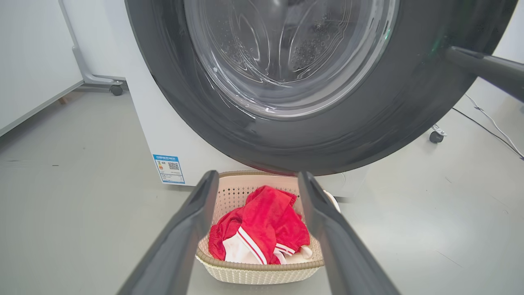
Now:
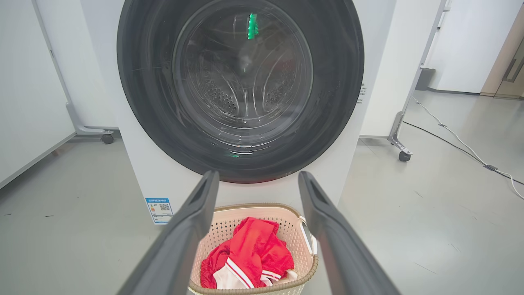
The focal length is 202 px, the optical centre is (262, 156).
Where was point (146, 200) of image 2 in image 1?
[154, 156]
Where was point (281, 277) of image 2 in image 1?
[295, 252]
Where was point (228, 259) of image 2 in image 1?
[240, 228]
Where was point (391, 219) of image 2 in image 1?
[415, 203]
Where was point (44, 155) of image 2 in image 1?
[50, 102]
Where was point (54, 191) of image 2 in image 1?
[59, 140]
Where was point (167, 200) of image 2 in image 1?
[176, 158]
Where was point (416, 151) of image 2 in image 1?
[450, 133]
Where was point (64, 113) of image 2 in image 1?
[70, 58]
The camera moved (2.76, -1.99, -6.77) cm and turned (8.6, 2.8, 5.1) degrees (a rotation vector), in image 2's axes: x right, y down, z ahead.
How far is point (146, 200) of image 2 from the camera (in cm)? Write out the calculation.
Same point in image 1: (154, 156)
Lens distortion: small
Corrected for the turn = (154, 156) rotated by (-8.6, -2.8, -5.1) degrees = (141, 197)
Shift in x = 141 − 146 = -5 px, too small to triangulate
Estimated depth ≈ 58.9 cm
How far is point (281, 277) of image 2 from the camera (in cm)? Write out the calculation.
Same point in image 1: (295, 252)
Lens distortion: small
Corrected for the turn = (295, 252) rotated by (-8.6, -2.8, -5.1) degrees = (298, 288)
Shift in x = 298 − 281 = 17 px
Pixels from centre = 298 − 262 = 36 px
Depth = (focal length × move right − pixels from centre × move ahead) ÷ shift = (202 × 2.76 − 36 × (-6.77)) ÷ 17 = (557.52 − (-243.72)) ÷ 17 = 801.24 ÷ 17 = 47.1 cm
